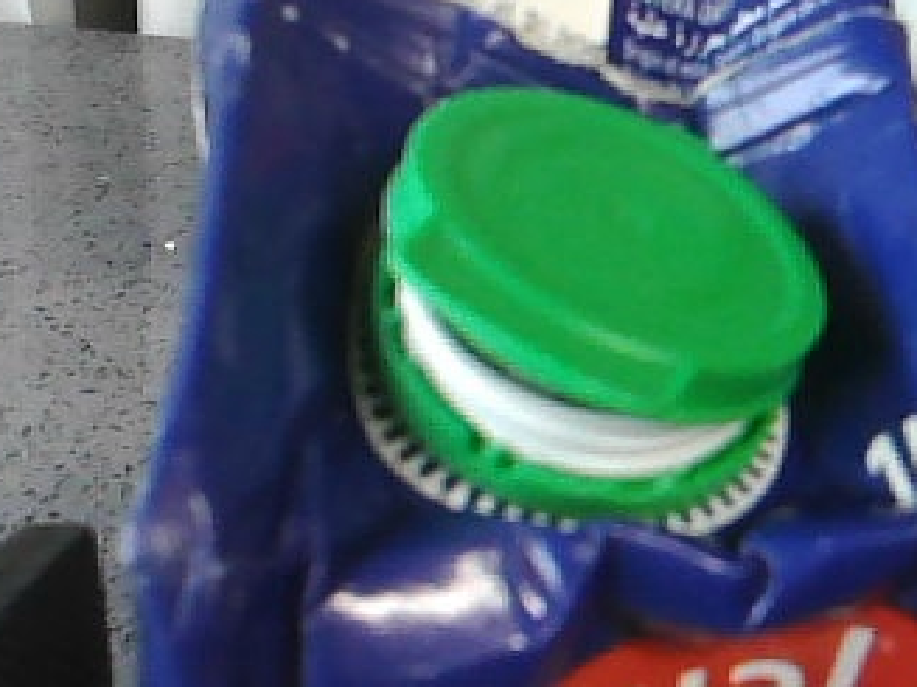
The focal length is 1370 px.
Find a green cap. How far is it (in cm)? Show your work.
Pixel: (584, 242)
Endpoints: (390, 186), (821, 329)
Size in pixels = √((821 − 390)² + (329 − 186)²) = 454 px
Actual size ≈ 2.9 cm
Distance from the camera = focal length × actual size ÷ size in pixels = 1370 × 2.9 ÷ 454 = 8.8 cm
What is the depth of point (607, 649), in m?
0.09
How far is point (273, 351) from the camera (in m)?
0.08
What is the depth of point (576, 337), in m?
0.08
